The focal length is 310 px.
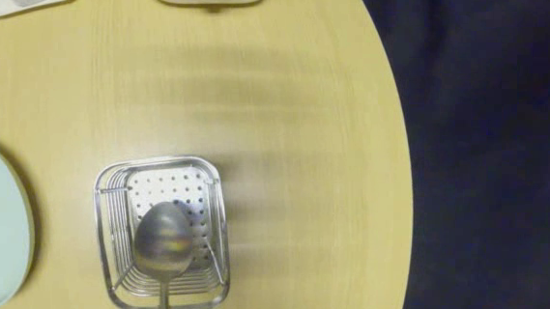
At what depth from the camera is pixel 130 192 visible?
0.787ft

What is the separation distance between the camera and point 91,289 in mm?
220

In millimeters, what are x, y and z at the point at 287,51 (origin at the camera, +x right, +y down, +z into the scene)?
(21, -124, 316)

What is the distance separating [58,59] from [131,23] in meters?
0.087

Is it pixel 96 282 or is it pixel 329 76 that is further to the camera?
pixel 329 76

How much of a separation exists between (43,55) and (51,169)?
14.4cm

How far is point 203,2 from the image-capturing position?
0.275 meters

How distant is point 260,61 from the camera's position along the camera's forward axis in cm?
30.4

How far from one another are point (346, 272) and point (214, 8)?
1.122 feet

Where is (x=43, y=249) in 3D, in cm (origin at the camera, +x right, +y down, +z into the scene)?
(-20.5, 9.7, 21.2)

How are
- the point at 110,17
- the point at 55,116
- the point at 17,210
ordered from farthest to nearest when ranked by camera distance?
the point at 110,17, the point at 55,116, the point at 17,210

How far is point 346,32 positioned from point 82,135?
0.323 metres

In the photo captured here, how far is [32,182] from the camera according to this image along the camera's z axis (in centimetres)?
21.8

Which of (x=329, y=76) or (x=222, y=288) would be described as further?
(x=329, y=76)

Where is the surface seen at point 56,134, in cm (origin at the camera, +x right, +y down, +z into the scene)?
(-19.4, -2.7, 23.3)

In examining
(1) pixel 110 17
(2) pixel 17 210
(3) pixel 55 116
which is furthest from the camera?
(1) pixel 110 17

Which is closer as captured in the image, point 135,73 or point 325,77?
point 135,73

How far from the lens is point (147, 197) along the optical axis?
0.243m

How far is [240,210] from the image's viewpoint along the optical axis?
0.269m

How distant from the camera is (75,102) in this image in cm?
24.4

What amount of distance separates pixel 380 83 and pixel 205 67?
200mm

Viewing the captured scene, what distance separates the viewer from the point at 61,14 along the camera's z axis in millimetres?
252

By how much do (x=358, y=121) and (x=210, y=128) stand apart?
6.13 inches
